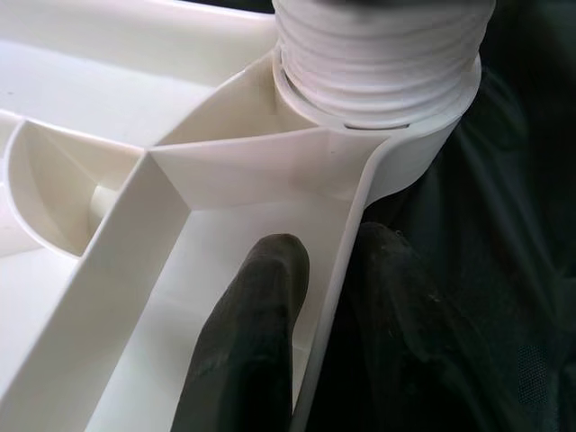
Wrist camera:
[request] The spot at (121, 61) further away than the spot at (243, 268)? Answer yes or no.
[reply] Yes.
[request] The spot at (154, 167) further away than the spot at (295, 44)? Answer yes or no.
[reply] Yes.
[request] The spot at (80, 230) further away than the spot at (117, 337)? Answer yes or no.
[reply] Yes.
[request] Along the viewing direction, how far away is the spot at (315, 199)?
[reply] 12.8cm.
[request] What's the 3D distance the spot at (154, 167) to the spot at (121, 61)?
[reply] That's roughly 9.9cm.
